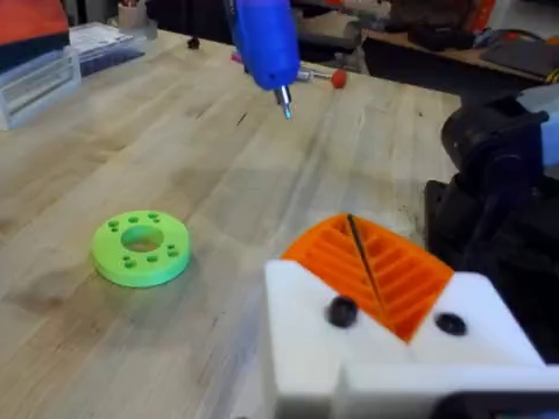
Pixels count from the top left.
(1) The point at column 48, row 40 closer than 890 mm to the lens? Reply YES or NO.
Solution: YES
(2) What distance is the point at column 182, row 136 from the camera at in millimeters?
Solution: About 581 mm
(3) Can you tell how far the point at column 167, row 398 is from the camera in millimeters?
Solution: About 286 mm
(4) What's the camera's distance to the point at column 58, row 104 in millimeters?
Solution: About 601 mm
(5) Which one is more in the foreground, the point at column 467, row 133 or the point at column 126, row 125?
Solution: The point at column 467, row 133
